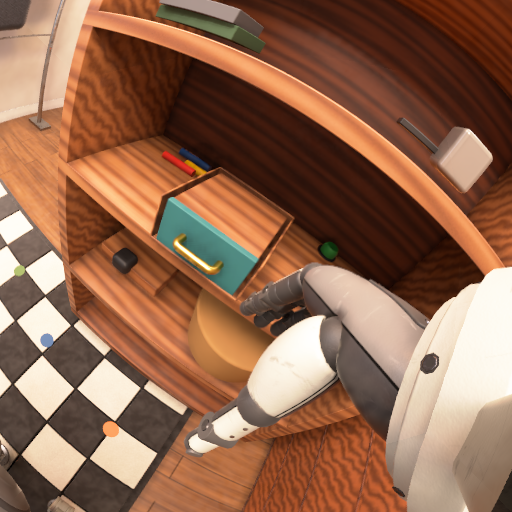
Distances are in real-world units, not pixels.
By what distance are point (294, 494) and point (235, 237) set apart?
921 mm

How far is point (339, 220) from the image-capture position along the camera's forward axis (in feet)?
2.48

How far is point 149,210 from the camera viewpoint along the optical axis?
1.792 ft

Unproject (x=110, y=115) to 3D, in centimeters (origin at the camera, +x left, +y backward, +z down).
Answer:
(38.4, -53.9, -37.1)

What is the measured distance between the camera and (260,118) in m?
0.68

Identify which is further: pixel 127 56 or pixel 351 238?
pixel 351 238

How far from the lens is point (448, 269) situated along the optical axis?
1.804 feet

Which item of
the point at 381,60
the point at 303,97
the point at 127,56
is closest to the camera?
the point at 303,97

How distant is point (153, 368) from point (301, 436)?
0.72m

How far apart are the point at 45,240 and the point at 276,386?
65.32 inches

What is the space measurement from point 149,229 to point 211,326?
0.33 meters

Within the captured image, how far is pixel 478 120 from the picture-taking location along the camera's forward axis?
0.44 meters

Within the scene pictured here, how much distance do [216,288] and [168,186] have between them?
31.6 centimetres

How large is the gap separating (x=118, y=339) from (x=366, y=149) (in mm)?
1178

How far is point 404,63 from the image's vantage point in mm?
454

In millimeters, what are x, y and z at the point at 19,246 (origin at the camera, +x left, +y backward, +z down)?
(1334, -1029, -54)

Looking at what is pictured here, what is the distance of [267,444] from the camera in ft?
3.49

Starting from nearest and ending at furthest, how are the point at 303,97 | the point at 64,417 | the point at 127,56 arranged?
1. the point at 303,97
2. the point at 127,56
3. the point at 64,417

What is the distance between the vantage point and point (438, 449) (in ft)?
0.08

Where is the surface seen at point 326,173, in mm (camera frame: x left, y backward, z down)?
(-202, -697, -236)

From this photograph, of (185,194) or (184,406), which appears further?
(184,406)

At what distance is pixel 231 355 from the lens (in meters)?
0.66

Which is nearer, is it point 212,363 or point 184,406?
point 212,363
